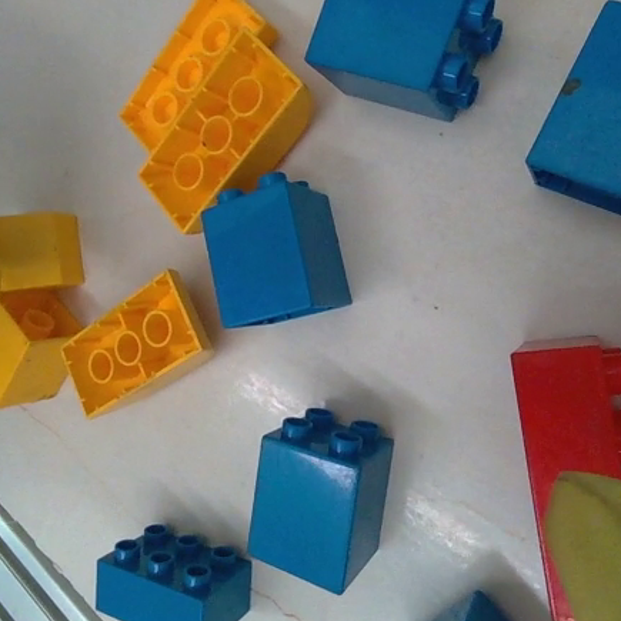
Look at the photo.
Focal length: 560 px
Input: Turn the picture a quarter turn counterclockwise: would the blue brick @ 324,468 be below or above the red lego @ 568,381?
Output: below
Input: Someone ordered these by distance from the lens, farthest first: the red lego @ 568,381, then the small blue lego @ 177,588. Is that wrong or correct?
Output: wrong
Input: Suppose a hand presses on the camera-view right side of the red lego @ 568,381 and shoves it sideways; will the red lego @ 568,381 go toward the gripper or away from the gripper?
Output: toward the gripper
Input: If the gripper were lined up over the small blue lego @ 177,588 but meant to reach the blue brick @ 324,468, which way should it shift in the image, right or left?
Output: right
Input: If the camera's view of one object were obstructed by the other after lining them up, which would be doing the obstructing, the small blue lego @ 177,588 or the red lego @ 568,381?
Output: the red lego
